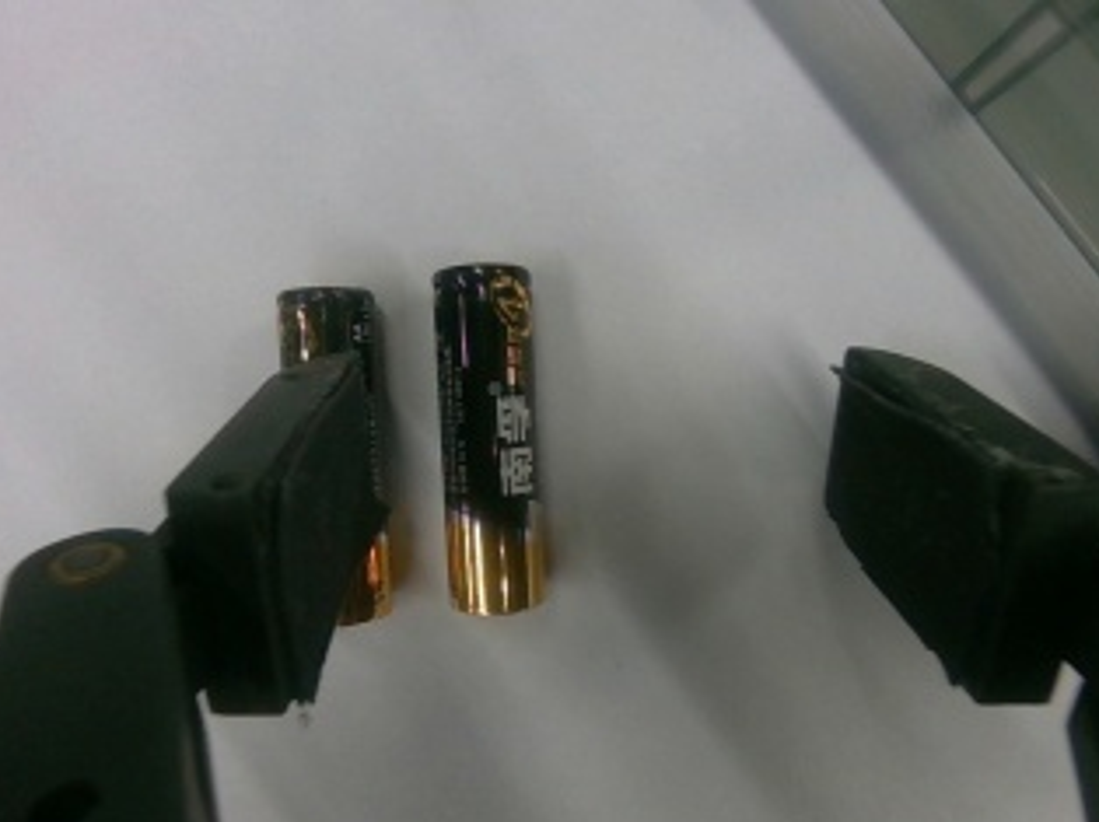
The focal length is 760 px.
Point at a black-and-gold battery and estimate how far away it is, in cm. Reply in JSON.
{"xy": [481, 292], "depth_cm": 10.4}
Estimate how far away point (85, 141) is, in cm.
12.3
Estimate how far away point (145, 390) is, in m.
0.12
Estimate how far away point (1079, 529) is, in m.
0.07
